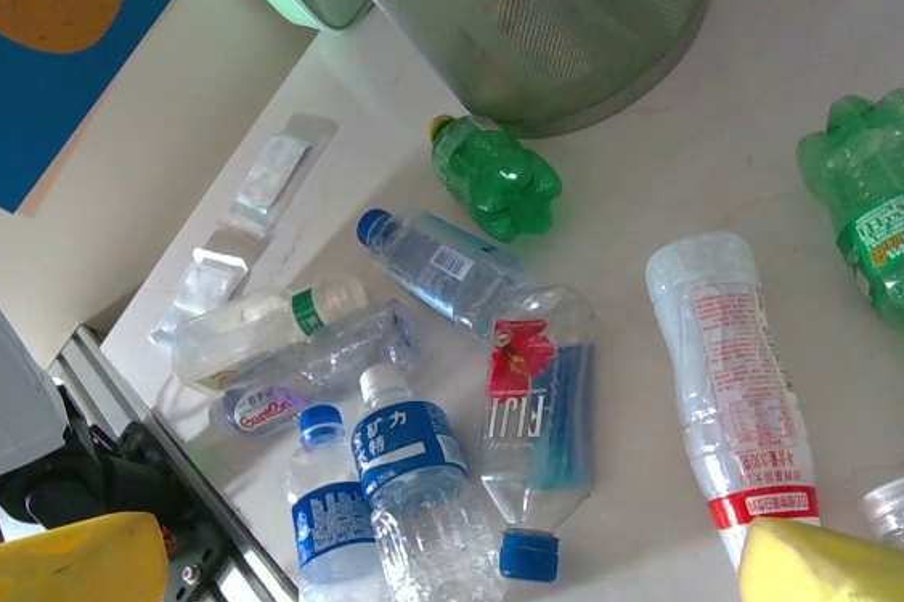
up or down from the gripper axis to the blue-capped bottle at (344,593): Down.
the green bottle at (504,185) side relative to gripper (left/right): Right.
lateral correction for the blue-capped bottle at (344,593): Left.
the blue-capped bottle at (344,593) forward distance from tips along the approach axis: 7 in.
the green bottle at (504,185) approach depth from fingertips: 13 in.
